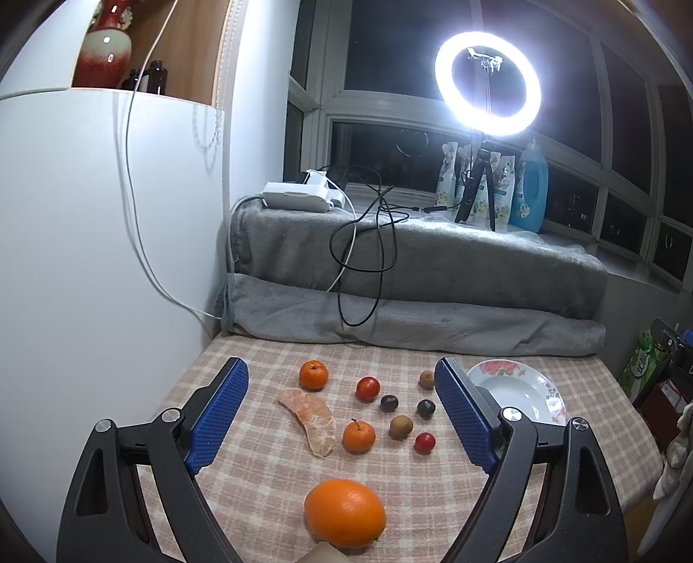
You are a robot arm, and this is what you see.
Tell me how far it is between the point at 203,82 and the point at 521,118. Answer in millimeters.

656 millimeters

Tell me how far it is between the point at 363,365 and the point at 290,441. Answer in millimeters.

171 millimeters

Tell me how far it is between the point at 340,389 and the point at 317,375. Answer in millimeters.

42 millimeters

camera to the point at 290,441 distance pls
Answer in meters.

0.269 meters

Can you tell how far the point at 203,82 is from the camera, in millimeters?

323 millimeters

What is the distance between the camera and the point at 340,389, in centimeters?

35.6 centimeters

